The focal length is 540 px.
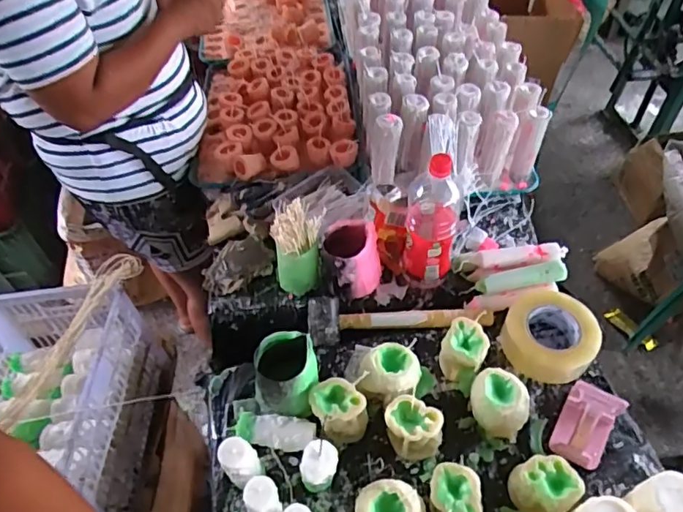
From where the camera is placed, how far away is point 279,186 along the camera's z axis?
99.7 centimetres

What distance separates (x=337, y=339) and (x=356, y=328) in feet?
0.124

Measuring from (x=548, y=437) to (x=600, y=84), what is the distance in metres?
2.064

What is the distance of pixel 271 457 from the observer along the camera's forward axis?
724 mm

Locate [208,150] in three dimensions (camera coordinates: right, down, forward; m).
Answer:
(-0.266, -0.211, 1.085)

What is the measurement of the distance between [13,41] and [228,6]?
0.378 m

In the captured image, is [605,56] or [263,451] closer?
[263,451]

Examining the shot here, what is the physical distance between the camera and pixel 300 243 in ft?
2.696

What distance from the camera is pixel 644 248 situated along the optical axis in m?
1.600

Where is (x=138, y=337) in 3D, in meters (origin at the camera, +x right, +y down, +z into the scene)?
(-0.386, 0.156, 1.040)

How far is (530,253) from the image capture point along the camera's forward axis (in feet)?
2.838

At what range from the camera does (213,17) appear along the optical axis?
86.5 centimetres

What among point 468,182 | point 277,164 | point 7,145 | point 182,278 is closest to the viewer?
point 468,182

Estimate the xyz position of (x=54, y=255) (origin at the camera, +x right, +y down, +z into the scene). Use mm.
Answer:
(-831, -1, 1587)

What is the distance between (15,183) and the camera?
1461 millimetres

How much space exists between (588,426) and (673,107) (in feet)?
5.482

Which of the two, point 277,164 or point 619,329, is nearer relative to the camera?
point 277,164

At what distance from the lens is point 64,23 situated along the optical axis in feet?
2.539

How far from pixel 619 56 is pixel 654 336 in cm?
128.9

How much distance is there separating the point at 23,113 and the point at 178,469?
78.0 centimetres

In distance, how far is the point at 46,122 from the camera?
0.891 metres

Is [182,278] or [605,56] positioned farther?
[605,56]

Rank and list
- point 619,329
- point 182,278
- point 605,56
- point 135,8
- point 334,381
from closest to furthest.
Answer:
point 334,381, point 135,8, point 182,278, point 619,329, point 605,56
